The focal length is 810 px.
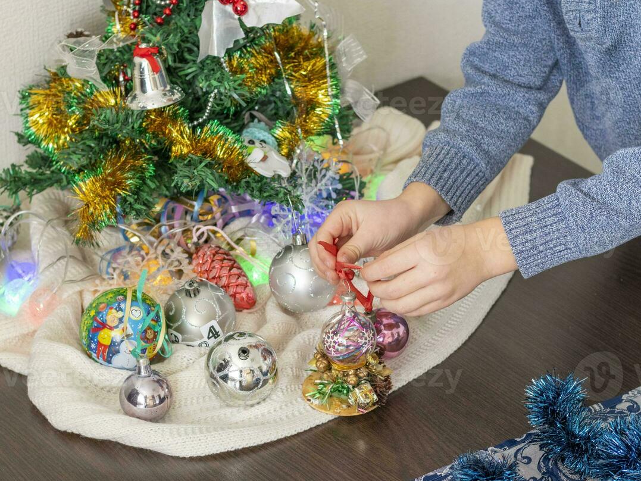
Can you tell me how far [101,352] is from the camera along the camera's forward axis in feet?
2.78

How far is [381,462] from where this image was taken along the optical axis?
2.46 feet

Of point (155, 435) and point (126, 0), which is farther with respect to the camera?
point (126, 0)

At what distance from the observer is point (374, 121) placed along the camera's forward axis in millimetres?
1273

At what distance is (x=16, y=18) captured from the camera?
40.2 inches

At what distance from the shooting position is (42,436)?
2.56 ft

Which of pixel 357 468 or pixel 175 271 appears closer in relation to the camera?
pixel 357 468

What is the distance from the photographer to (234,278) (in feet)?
3.10

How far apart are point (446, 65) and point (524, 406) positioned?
0.94 metres

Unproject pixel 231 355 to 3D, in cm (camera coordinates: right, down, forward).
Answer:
(-9, 11, 79)

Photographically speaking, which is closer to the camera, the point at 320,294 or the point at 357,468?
the point at 357,468

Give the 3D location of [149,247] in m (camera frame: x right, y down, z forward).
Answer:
(-0.20, 0.01, 0.97)

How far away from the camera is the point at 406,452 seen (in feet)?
2.50

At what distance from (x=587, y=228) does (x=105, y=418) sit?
0.50 meters

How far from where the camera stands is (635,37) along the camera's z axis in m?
0.88

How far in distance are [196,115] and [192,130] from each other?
38 millimetres

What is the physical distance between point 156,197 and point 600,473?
58cm

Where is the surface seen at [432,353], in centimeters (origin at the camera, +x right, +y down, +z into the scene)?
(12, 13, 89)

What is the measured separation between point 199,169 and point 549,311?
1.45 ft

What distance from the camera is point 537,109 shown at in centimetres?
101

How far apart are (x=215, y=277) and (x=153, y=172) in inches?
5.5
